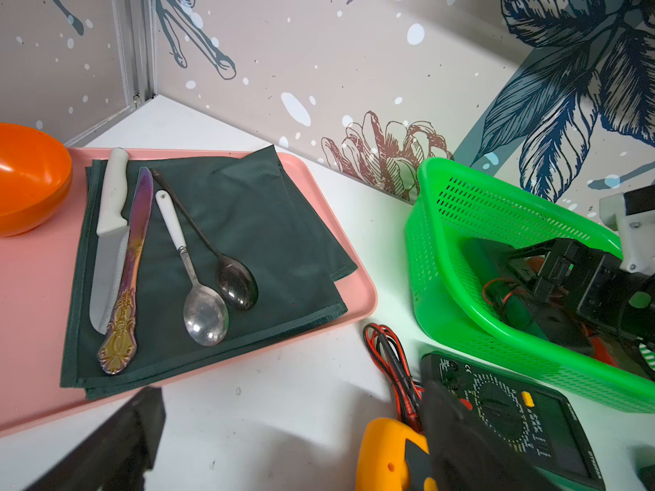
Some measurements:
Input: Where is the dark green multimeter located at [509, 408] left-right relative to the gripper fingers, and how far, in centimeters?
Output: 20.7 centimeters right.
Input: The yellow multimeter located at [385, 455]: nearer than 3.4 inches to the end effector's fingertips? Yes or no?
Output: No.
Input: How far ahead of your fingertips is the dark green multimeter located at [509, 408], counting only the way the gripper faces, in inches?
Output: 4.1 inches.
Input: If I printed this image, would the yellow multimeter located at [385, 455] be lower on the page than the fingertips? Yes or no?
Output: Yes.
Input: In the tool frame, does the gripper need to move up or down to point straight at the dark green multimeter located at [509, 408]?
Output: Down.
